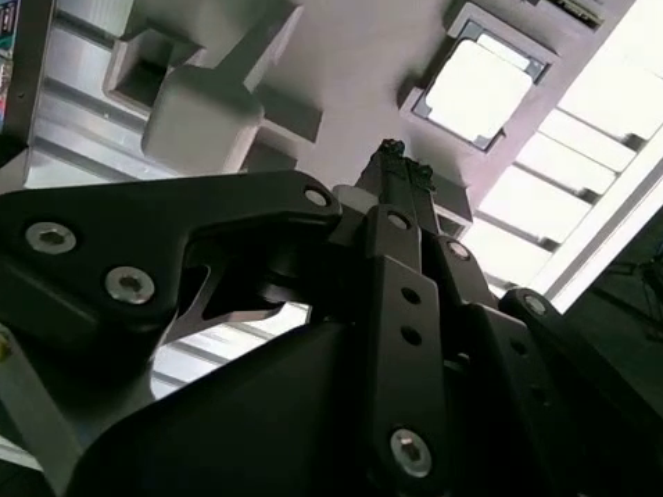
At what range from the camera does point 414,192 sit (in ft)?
0.49

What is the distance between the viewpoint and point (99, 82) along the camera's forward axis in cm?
30.6

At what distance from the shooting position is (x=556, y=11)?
23.8 centimetres

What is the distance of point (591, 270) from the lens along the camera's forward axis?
13.94 inches

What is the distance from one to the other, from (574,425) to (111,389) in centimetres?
6.5

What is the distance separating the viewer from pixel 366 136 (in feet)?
1.00

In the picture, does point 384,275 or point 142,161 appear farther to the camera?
point 142,161

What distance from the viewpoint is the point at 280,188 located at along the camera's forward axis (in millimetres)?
112

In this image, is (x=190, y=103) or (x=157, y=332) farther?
(x=190, y=103)

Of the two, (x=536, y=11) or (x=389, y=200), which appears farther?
(x=536, y=11)

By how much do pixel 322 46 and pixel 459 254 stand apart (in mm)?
189

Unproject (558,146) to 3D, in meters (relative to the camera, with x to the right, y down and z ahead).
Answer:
(0.130, -0.058, 0.307)

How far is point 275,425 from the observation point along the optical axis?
68 millimetres

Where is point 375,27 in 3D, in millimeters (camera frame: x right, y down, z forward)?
(22, -112, 271)

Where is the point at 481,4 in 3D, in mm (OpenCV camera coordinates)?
(74, -119, 260)

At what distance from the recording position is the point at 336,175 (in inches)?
12.68

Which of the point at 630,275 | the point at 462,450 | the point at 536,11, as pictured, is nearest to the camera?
the point at 462,450

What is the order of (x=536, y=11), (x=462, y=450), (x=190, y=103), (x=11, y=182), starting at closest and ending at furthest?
1. (x=462, y=450)
2. (x=190, y=103)
3. (x=536, y=11)
4. (x=11, y=182)

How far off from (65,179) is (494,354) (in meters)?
0.32

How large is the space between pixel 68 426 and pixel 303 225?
0.177ft

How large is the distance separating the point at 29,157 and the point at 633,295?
4.450 ft

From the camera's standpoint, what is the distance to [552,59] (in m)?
0.26

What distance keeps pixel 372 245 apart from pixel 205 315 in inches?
1.34
